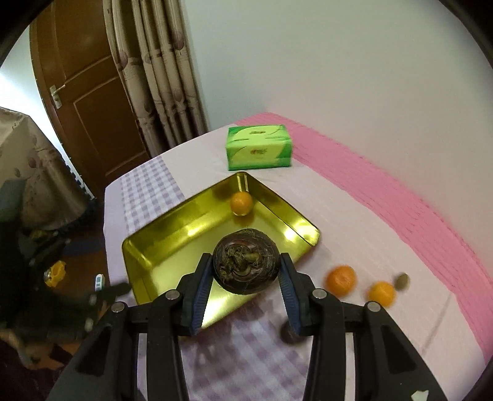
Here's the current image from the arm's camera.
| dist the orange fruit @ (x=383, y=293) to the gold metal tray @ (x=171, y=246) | 31.4 centimetres. |
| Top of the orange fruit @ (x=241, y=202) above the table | 3.4 centimetres. |
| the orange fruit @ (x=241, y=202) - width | 3.5 centimetres. |
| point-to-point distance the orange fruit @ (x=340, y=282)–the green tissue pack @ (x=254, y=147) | 27.7 centimetres. |
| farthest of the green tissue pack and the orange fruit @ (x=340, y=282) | The green tissue pack. |
